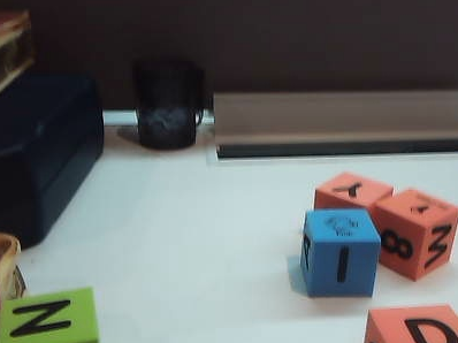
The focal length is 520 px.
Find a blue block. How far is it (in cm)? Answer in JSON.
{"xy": [340, 252], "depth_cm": 38.3}
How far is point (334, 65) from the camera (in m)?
0.72
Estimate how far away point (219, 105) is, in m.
0.70
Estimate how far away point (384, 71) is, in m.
0.74
